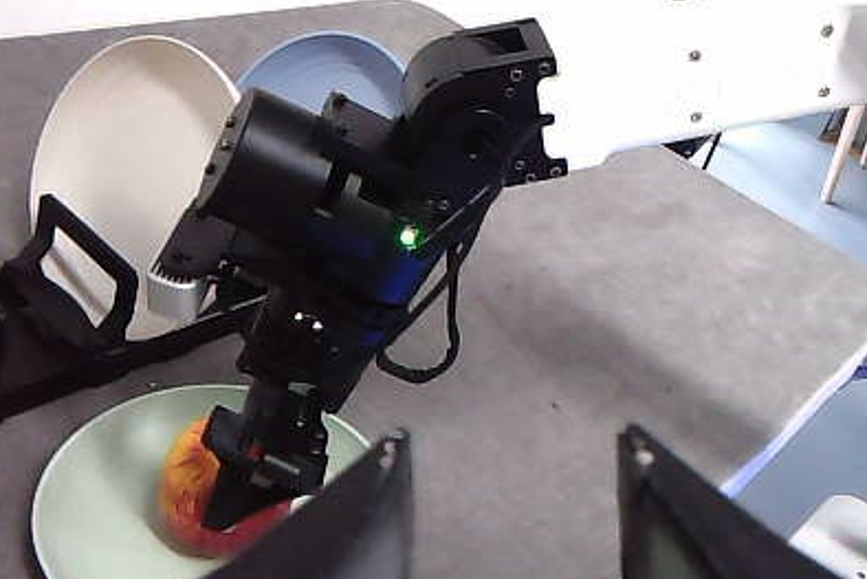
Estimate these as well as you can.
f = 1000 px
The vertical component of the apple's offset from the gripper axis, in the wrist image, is 21.6 centimeters down.
